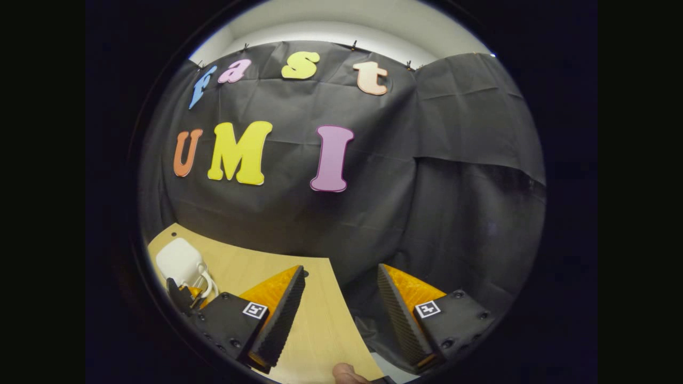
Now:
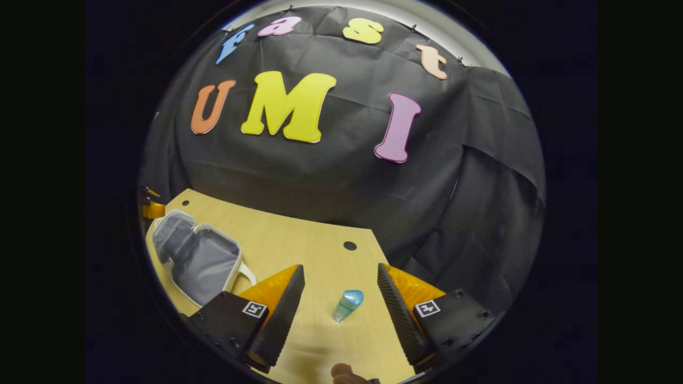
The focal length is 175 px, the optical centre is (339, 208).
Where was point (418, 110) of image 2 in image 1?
[351, 136]
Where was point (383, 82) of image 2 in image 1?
[316, 116]
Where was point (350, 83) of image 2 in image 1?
[285, 124]
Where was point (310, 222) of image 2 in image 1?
[270, 255]
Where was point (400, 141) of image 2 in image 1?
[336, 171]
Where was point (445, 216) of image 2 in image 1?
[407, 235]
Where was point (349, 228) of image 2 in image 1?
[307, 258]
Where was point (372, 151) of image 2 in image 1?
[308, 186]
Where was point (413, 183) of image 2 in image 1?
[362, 209]
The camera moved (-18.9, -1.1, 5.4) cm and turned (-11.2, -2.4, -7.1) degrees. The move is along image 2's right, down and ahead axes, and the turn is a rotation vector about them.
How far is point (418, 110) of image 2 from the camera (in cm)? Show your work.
Match in image 1: (351, 136)
Lens distortion: too large to triangulate
Depth ≈ 58.1 cm
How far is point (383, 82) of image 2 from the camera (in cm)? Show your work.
Match in image 1: (316, 116)
Lens distortion: too large to triangulate
Depth ≈ 51.7 cm
